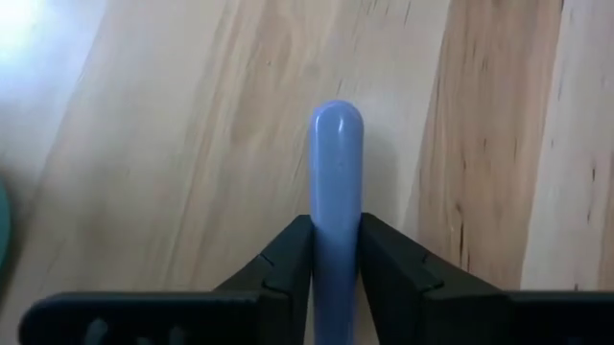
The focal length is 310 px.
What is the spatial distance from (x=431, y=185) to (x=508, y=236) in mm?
31

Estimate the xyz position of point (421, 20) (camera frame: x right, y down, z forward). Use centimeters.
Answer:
(4.3, -5.9, 11.8)

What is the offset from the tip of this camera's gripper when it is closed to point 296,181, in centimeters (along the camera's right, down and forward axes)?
(-1.4, -1.7, 0.0)

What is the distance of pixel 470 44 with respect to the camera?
0.382 ft

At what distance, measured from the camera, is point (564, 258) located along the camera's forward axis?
105 millimetres

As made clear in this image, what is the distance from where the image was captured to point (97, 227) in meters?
0.108

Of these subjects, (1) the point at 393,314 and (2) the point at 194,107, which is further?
(2) the point at 194,107

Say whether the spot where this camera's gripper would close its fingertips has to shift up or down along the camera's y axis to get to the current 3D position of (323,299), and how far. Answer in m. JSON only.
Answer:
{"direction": "down", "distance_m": 0.019}

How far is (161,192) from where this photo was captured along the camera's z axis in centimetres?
11.0

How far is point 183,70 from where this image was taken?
0.381 feet

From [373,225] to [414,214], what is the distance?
0.023m

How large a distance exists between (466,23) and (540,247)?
86mm

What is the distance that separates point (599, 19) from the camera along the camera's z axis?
0.385 feet

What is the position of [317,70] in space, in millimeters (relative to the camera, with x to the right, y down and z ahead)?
(3, -39, 116)

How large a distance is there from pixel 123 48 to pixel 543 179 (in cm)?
16.2

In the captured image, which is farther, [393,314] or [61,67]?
[61,67]

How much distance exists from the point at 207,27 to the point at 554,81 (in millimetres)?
132

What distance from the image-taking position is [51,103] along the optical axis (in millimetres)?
115

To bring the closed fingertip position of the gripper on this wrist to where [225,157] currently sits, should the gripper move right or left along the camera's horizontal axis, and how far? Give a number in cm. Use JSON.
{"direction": "left", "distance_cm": 4.0}

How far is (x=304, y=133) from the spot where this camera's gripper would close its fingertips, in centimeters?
3.6

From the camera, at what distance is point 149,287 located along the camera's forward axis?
10.5 cm

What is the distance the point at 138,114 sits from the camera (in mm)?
114

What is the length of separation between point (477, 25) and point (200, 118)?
0.110m

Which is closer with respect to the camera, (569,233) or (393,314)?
(393,314)

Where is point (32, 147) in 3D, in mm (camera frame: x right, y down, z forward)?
(-101, -10, 112)
